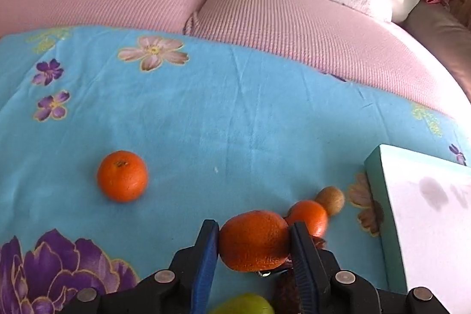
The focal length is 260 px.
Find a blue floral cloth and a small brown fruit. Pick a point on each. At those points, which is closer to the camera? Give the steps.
Blue floral cloth: pixel (288, 139), depth ≈ 26.5 cm
Small brown fruit: pixel (331, 197), depth ≈ 21.5 cm
Depths: 21.5 < 26.5
Answer: small brown fruit
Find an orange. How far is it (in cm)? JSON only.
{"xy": [121, 174], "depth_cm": 16.9}
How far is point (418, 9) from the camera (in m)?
0.767
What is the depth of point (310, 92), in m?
0.322
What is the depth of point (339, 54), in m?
0.428
